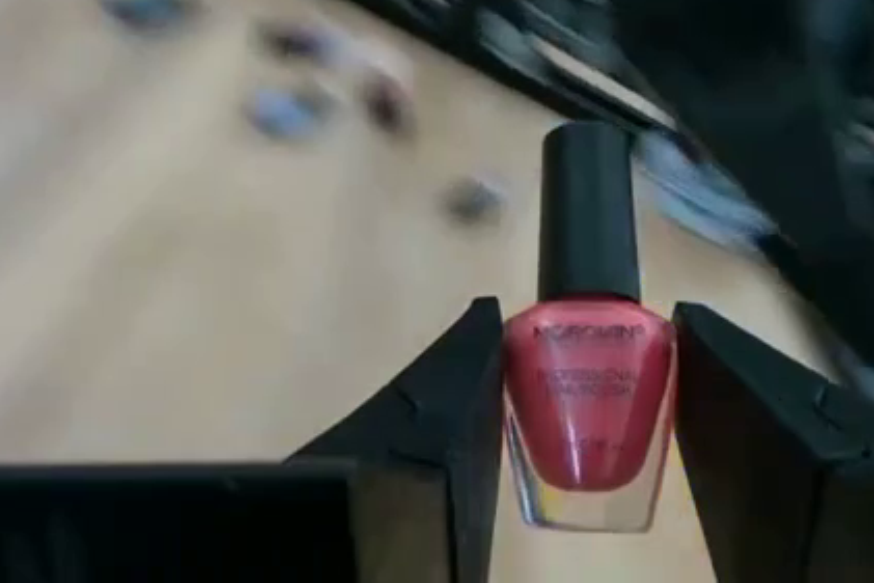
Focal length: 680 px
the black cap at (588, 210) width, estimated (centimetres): 1.5
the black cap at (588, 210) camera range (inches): 4.2
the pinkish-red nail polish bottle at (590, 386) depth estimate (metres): 0.089
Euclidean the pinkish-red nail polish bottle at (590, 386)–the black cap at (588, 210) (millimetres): 29
